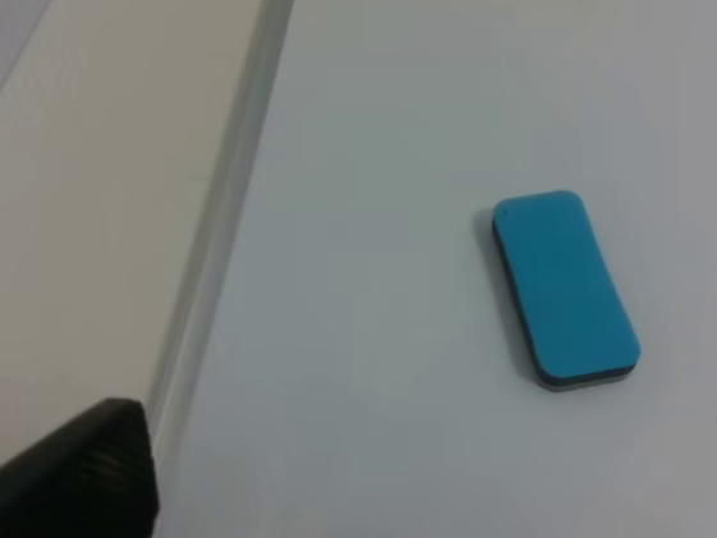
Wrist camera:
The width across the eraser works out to 5.1cm.
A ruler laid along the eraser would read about 10.8cm.
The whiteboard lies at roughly 46.0cm from the camera.
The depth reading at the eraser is 39.6cm.
